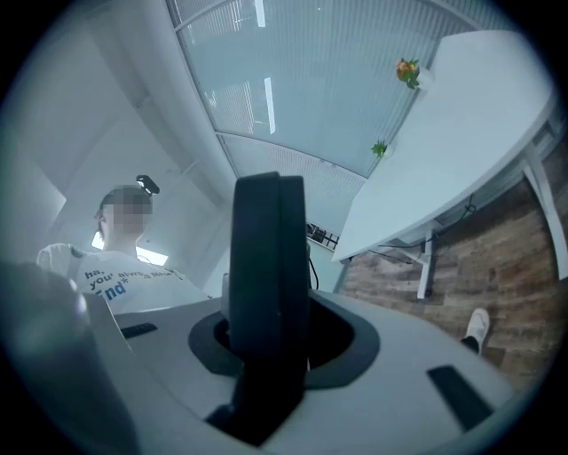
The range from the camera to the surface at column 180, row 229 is 2358mm.
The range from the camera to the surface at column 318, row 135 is 793mm.
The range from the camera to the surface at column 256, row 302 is 56mm.
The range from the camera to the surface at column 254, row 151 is 1231mm.
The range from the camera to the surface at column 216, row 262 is 3002mm.
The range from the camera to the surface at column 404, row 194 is 331mm.
